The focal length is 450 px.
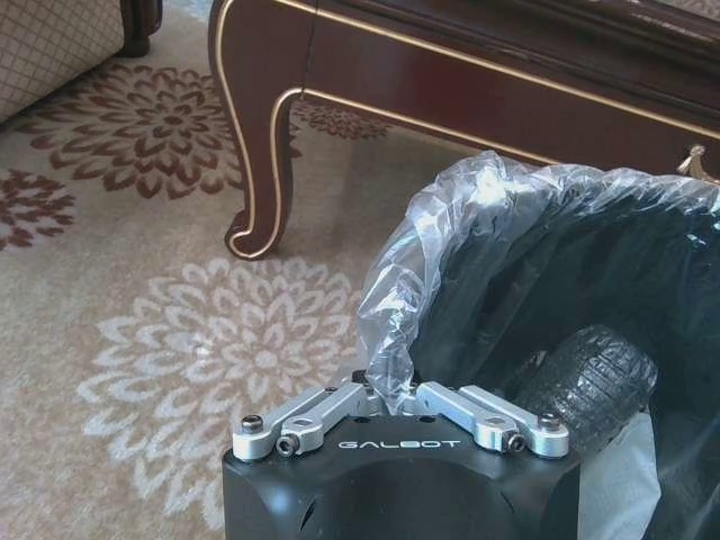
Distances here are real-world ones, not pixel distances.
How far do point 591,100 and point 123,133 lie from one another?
878 millimetres

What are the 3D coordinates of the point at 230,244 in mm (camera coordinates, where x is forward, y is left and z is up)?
(743, 223, 55)

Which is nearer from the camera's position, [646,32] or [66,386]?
[646,32]

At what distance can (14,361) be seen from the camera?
0.539 m

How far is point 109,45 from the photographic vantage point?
1.028 m

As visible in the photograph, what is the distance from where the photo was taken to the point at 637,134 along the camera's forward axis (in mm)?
551

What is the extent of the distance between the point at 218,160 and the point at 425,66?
57.2 centimetres

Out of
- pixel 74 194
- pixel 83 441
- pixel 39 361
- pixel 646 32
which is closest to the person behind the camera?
pixel 646 32

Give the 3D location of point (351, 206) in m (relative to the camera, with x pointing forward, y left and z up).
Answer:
(0.946, 0.024, 0.151)

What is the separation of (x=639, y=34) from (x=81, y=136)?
95.3 centimetres

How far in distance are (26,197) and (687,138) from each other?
3.232 ft

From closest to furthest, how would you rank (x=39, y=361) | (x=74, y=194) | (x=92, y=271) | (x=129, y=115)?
(x=39, y=361), (x=92, y=271), (x=74, y=194), (x=129, y=115)

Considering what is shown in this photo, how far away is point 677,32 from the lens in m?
0.446

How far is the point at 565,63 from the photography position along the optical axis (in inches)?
19.63

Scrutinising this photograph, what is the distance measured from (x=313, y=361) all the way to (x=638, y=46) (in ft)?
1.807

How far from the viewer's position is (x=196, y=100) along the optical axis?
3.597 ft

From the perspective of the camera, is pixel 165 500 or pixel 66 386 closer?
pixel 165 500

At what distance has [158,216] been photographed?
0.778 m

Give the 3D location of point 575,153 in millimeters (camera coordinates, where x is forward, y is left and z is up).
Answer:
(577, -278, 162)

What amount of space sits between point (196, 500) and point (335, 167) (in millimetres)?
760

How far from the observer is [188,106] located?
1069 mm

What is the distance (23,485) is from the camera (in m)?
0.454

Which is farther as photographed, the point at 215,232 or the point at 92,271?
the point at 215,232
